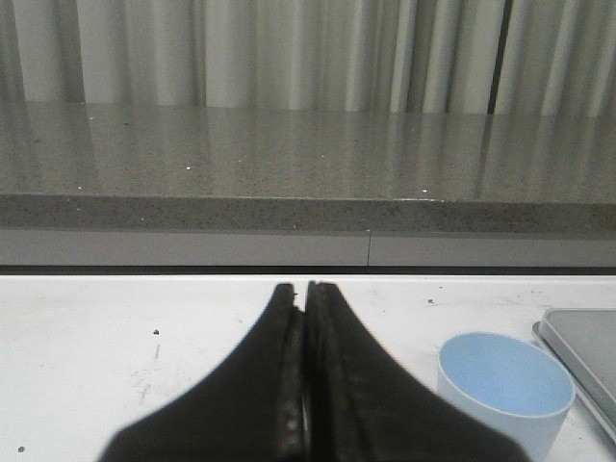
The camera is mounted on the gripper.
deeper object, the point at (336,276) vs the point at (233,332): point at (336,276)
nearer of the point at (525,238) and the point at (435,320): point at (435,320)
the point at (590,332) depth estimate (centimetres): 40.3
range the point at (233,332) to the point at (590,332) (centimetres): 31.2
